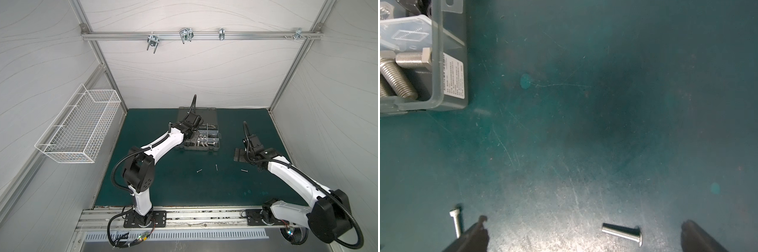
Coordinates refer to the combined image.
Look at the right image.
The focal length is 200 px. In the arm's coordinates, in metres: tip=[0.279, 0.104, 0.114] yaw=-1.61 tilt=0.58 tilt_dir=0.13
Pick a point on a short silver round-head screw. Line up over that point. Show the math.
Short silver round-head screw: pixel (622, 231)
Going straight down, the gripper lands at: (591, 186)
Offset right in the picture ≈ 0.029 m
Offset up in the picture ≈ -0.040 m
Picture right, in the arm's axes = (cos(yaw), sin(yaw)) = (cos(-1.61), sin(-1.61)) = (-0.039, -0.999)
Picture up, in the arm's axes = (-sin(yaw), cos(yaw)) = (0.999, -0.039)
Move = offset right × picture right + offset up × picture up = 0.029 × (-0.039, -0.999) + (-0.040) × (0.999, -0.039) = (-0.041, -0.027) m
New position = tip + move = (0.279, 0.104) + (-0.041, -0.027) = (0.238, 0.077) m
Distance to move = √((-0.041)² + (-0.027)²) = 0.049 m
Lined up already (within 0.02 m)? 0.049 ≥ 0.02, so no
